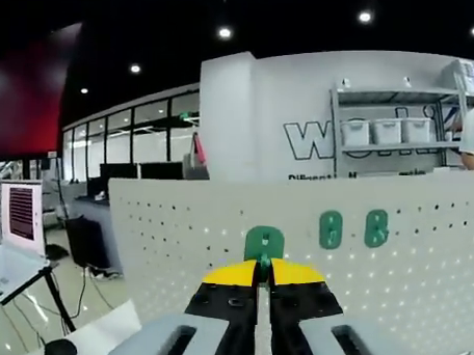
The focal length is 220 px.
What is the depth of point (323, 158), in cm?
252.3
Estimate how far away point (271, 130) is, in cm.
270.2
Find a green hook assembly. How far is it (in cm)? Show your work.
Location: (263, 242)
Endpoints: (245, 252), (282, 255)
Size in the image = sqrt((282 - 245)**2 + (255 - 252)**2) = 37 px
Actual size ~ 2.2 cm
Distance = focal length * actual size / size in the image = 220 * 2.2 / 37 = 13.1 cm
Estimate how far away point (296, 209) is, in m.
0.235
